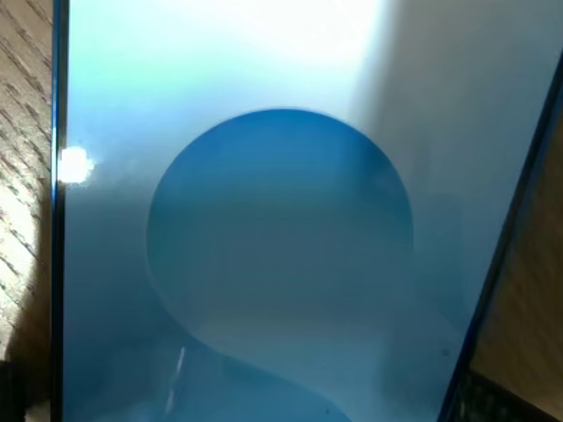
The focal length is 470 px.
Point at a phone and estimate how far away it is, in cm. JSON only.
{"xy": [308, 106], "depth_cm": 7.8}
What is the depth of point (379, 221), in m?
0.08
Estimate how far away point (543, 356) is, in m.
0.09
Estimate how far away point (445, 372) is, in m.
0.09
